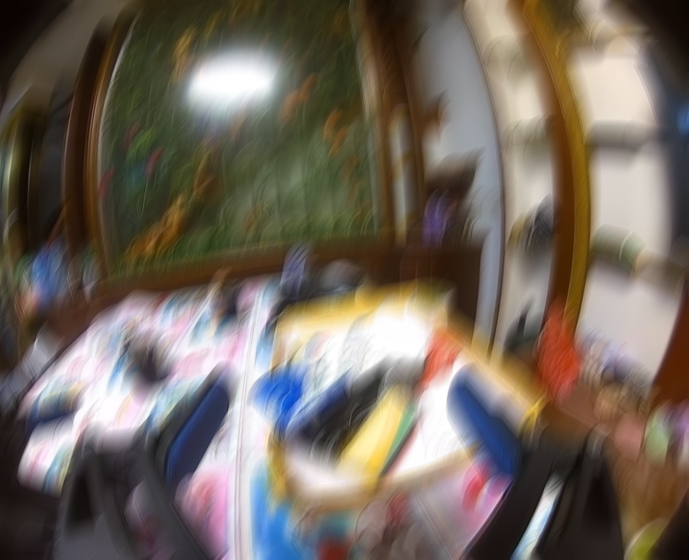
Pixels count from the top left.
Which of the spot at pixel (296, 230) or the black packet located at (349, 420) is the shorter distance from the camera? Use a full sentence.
Out of the spot at pixel (296, 230) and the black packet located at (349, 420), closest to the camera is the black packet located at (349, 420).
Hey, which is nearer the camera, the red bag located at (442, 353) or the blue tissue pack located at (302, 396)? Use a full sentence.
When the red bag located at (442, 353) and the blue tissue pack located at (302, 396) are compared by distance to the camera, the closer is the blue tissue pack.
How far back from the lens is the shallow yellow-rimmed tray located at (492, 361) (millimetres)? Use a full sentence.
The range from the camera to the shallow yellow-rimmed tray located at (492, 361) is 248 mm.
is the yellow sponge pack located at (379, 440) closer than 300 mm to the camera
yes
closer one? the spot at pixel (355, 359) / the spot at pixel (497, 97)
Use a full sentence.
Between the spot at pixel (355, 359) and the spot at pixel (497, 97), the one closer to the camera is the spot at pixel (355, 359).
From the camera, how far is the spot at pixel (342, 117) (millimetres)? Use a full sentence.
The picture puts the spot at pixel (342, 117) at a depth of 1317 mm.
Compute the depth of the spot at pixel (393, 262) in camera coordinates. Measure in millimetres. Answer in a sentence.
The camera's distance to the spot at pixel (393, 262) comes out to 1578 mm.
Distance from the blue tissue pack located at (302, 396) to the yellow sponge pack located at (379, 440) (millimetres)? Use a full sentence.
The estimated distance from the blue tissue pack located at (302, 396) to the yellow sponge pack located at (379, 440) is 71 mm.
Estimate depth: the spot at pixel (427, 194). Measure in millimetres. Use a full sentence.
The range from the camera to the spot at pixel (427, 194) is 1484 mm.
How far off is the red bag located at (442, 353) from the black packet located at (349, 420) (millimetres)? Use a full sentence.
Measured in 3D, the distance from the black packet located at (349, 420) to the red bag located at (442, 353) is 136 mm.
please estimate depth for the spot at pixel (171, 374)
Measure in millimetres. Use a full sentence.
Judging by eye, the spot at pixel (171, 374) is 347 mm from the camera.
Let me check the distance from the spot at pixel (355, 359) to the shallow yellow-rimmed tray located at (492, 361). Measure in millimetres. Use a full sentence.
The real-world distance between the spot at pixel (355, 359) and the shallow yellow-rimmed tray located at (492, 361) is approximately 151 mm.
